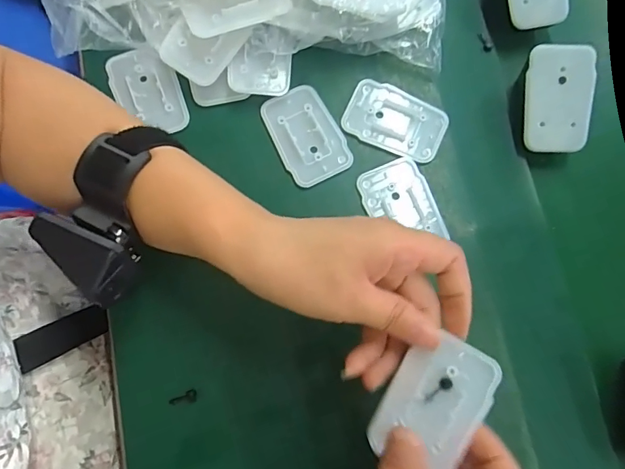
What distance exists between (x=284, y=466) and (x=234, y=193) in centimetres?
17.2

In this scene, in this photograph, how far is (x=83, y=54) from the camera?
32.7cm

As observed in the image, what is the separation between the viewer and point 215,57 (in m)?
0.31

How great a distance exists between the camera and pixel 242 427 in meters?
0.29

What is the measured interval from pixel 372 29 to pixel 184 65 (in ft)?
0.43

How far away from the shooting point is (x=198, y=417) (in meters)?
0.29

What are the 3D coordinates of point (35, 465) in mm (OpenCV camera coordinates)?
(-170, 142, 278)

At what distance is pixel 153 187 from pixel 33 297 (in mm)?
174

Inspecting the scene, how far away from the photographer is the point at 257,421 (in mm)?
289

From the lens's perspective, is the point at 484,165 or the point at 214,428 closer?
the point at 214,428

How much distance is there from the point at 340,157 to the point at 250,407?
0.576 ft

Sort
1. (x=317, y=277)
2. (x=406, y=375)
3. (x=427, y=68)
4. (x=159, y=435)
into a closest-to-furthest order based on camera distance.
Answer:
(x=317, y=277)
(x=406, y=375)
(x=159, y=435)
(x=427, y=68)

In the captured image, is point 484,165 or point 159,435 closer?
point 159,435

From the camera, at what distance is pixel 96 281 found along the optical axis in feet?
0.75

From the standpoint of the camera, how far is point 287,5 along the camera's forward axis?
302 millimetres

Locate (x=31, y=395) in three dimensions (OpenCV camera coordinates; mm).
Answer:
(-179, 102, 289)

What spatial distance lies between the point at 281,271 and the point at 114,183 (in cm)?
10.2

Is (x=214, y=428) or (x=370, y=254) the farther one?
(x=214, y=428)

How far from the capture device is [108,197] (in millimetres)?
242

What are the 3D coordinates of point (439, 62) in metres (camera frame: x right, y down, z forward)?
(0.090, -0.122, 0.321)

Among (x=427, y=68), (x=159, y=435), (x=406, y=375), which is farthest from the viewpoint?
(x=427, y=68)

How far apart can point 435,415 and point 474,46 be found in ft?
0.85

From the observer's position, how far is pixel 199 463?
0.931ft
